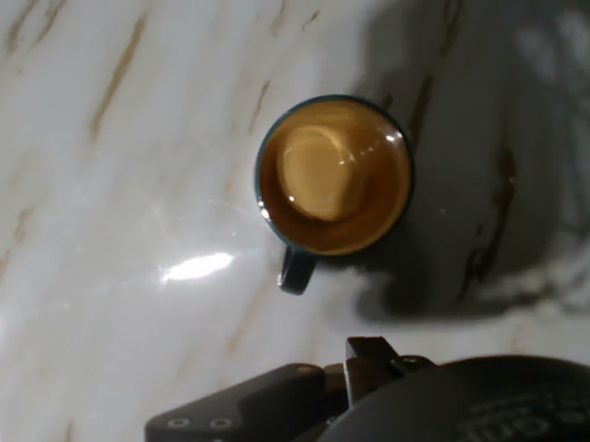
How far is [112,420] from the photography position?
383 mm

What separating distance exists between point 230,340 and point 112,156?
0.150 metres

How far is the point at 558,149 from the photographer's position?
15.40 inches

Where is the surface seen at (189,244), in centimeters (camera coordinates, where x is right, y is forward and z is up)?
(-7.2, 38.0, -1.7)

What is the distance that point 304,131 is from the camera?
0.375 metres

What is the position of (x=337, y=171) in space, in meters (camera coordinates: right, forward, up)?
(0.029, 0.380, 0.034)

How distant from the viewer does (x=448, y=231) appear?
1.278ft

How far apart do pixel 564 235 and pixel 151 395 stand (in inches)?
12.11

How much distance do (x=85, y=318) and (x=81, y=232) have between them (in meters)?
0.059

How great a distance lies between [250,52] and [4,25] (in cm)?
16.5

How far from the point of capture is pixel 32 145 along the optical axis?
371 mm

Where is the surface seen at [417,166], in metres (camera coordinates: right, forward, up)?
(0.084, 0.386, 0.038)

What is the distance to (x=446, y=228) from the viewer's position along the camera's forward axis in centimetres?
39.0

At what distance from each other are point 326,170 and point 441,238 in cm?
9.4

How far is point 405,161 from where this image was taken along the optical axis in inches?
11.36

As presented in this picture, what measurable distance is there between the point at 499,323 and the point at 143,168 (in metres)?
0.269

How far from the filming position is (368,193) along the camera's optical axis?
37.5cm

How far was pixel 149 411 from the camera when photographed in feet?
1.260
